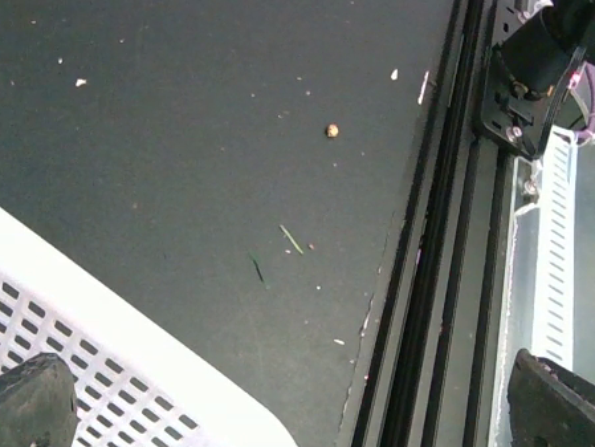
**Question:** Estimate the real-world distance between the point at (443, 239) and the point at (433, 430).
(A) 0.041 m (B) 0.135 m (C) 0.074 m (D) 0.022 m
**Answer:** B

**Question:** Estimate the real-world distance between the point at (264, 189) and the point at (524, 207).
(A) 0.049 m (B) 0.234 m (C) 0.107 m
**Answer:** B

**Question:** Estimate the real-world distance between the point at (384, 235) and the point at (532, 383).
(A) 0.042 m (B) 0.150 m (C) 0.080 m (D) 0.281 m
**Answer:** D

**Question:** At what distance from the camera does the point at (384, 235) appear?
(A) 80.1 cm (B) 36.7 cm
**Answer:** B

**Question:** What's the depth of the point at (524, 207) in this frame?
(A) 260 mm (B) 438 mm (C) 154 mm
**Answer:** B

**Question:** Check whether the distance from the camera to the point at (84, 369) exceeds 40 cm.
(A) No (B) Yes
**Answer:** A

